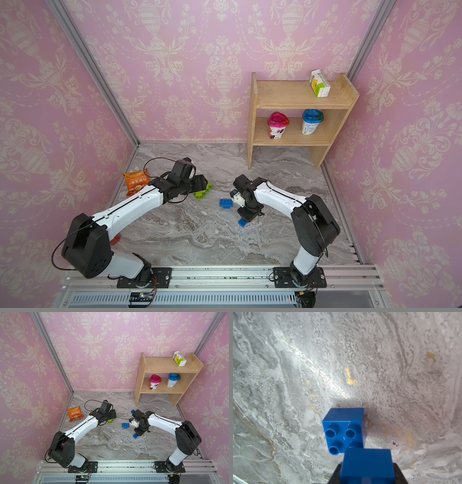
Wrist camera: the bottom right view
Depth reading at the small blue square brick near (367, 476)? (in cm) 7
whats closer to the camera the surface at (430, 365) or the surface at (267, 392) surface at (430, 365)
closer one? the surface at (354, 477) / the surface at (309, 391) surface at (354, 477)
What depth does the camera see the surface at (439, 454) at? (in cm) 12
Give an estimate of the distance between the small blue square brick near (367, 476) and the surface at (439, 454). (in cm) 10
